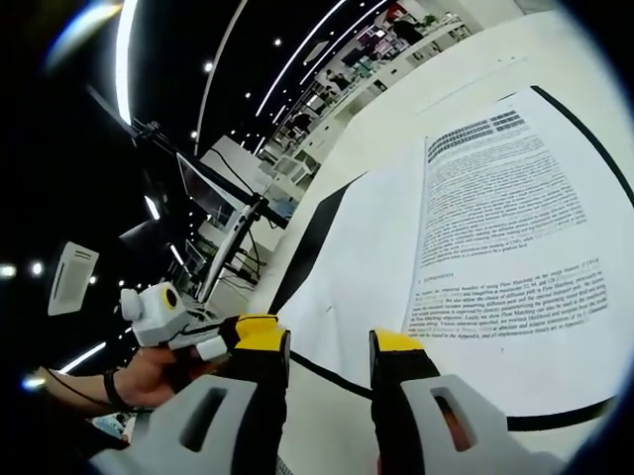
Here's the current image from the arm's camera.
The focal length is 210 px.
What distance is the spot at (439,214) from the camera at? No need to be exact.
16 centimeters from the camera.
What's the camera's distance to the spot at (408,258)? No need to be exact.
It's about 16 centimeters away.
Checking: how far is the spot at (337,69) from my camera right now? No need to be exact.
The spot at (337,69) sits about 408 centimeters away.
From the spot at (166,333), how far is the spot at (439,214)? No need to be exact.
The distance is about 30 centimeters.
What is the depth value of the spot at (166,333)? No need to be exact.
Somewhere near 17 centimeters.
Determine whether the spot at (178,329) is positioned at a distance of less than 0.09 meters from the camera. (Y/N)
N
